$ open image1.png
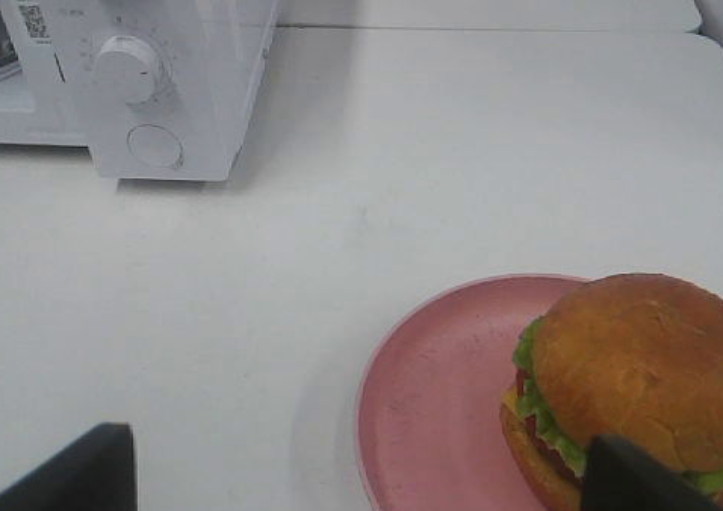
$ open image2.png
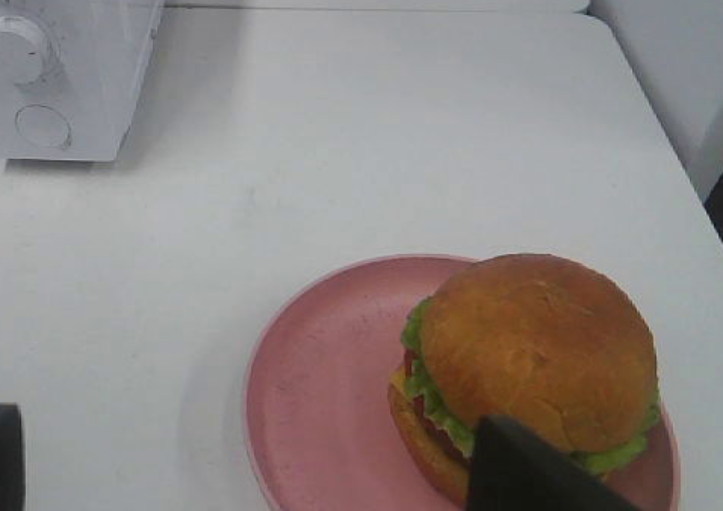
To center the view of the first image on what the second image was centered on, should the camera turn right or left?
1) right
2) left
1
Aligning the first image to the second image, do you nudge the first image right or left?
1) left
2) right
1
